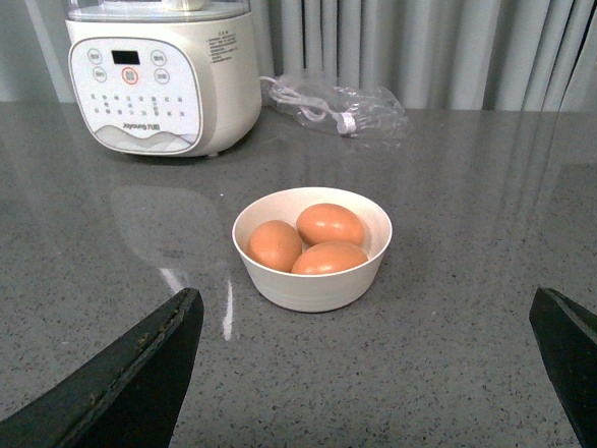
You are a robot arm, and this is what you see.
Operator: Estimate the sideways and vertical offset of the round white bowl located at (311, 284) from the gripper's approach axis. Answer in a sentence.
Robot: To line the gripper up with the round white bowl located at (311, 284) in its own frame, it should move 0.018 m left and 0.103 m down.
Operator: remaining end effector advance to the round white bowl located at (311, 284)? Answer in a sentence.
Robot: In the gripper's forward direction, the gap from the tips to the round white bowl located at (311, 284) measures 0.126 m.
